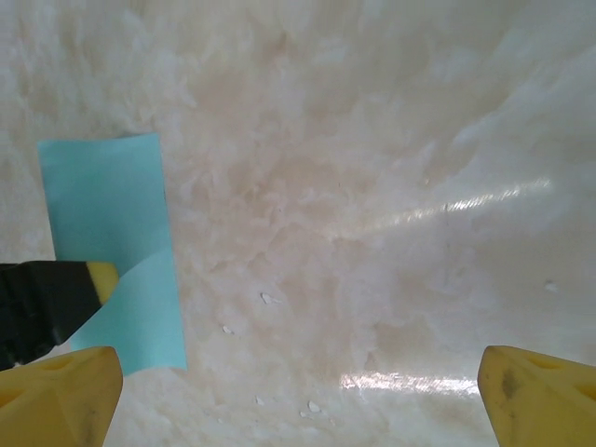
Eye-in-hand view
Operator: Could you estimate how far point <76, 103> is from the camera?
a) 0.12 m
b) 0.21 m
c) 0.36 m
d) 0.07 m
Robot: c
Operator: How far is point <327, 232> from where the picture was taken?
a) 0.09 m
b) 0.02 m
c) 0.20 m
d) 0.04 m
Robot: c
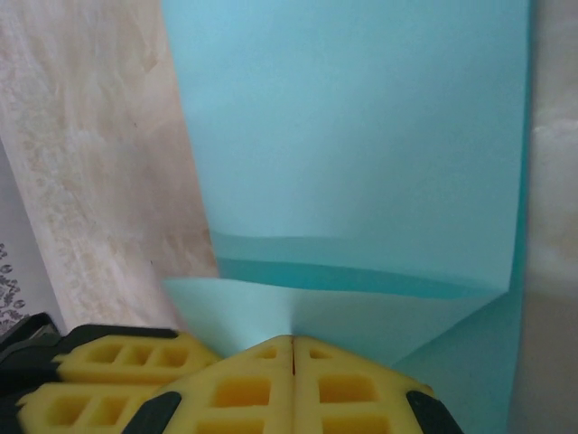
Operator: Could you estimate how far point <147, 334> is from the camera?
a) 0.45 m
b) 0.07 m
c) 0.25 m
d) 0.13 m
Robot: d
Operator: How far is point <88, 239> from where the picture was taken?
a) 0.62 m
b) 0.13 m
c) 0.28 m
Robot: c
